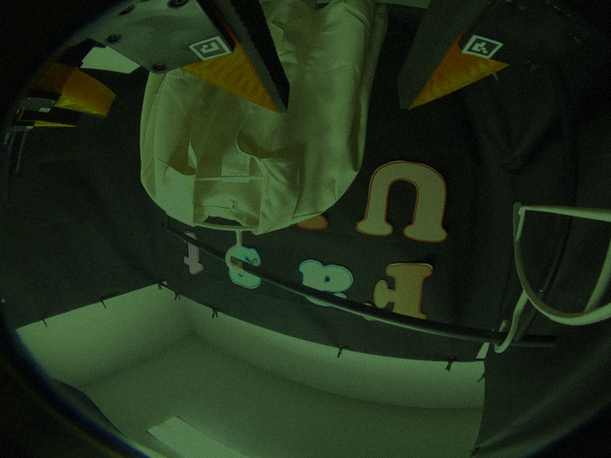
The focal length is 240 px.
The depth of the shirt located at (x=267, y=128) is 341 mm.
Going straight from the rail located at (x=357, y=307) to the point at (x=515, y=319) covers 204 mm.
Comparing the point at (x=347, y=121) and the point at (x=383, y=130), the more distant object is the point at (x=383, y=130).
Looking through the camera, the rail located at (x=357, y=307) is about 297 mm away.
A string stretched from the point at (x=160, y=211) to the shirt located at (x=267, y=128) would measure 972 mm.
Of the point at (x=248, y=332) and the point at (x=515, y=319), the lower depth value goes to the point at (x=515, y=319).
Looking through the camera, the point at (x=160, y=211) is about 1038 mm away.
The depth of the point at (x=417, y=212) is 751 mm.
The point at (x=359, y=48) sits 257 mm from the camera.
